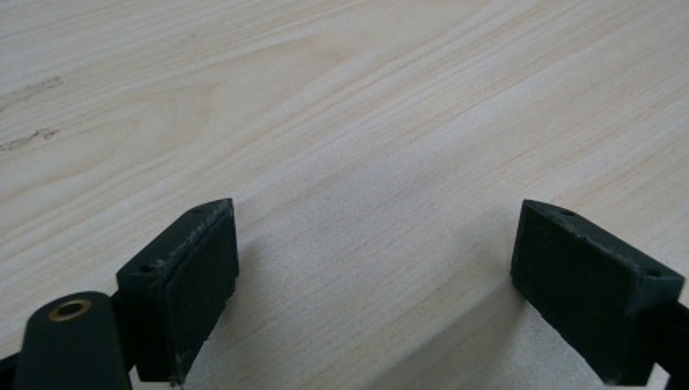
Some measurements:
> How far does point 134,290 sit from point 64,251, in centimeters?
7.4 cm
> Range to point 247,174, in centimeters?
12.4 cm
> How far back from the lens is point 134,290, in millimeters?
60 mm
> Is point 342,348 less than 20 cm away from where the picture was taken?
yes
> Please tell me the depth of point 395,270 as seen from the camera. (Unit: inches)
4.3 in
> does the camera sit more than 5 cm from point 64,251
yes
